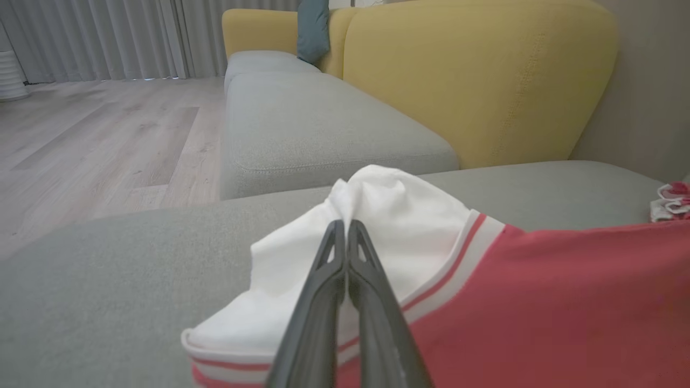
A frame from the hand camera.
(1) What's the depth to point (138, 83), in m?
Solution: About 2.66 m.
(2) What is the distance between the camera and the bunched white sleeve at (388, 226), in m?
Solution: About 0.12 m.
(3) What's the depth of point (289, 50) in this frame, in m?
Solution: About 2.36 m.
